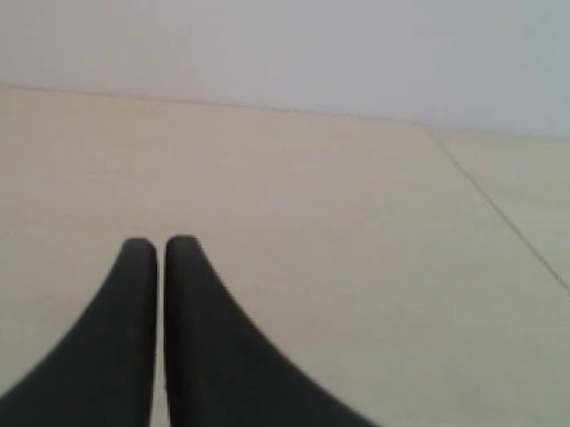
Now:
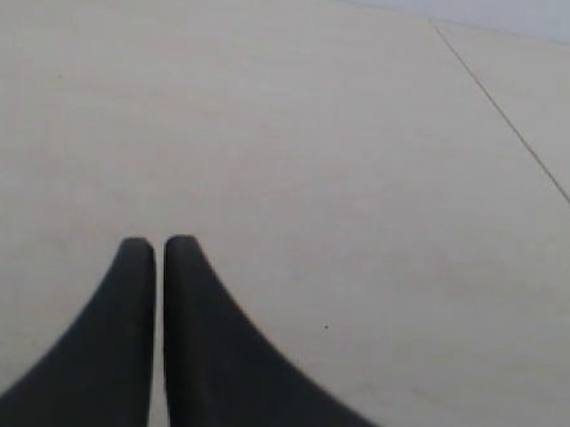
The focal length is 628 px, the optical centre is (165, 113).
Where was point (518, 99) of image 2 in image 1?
[523, 201]
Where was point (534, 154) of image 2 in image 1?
[547, 257]
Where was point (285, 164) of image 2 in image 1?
[297, 289]
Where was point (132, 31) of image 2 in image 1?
[137, 165]
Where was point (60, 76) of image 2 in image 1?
[71, 216]
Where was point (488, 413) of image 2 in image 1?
out of view
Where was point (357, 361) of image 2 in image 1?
out of view
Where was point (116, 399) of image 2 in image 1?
on the gripper
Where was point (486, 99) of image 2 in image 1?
[491, 203]
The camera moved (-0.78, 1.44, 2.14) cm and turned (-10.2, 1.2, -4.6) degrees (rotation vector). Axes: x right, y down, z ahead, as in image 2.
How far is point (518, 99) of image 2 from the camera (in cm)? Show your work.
Same point in image 1: (523, 201)
Lens distortion: small
Without the rotation = (523, 201) rotated by (10.2, -1.2, 4.6) degrees = (498, 116)
Shift in x = 498 - 518 = -20 px
Pixels from centre = 498 - 165 = 333 px
Depth = (focal length * move right - pixels from centre * move ahead) / shift = (628 * (-0.78) - 333 * 2.14) / (-20) = (-489.84 - 712.62) / (-20) = -1202.46 / (-20) = 60.1 cm
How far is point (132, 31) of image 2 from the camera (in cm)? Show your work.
Same point in image 1: (137, 165)
Lens distortion: small
Without the rotation = (137, 165) rotated by (10.2, -1.2, 4.6) degrees = (124, 50)
Shift in y = 50 - 31 = 19 px
Pixels from centre = 50 - 113 = -63 px
Depth = (focal length * move down - pixels from centre * move ahead) / shift = (628 * 1.44 - (-63) * 2.14) / 19 = (904.32 - (-134.82)) / 19 = 1039.14 / 19 = 54.7 cm
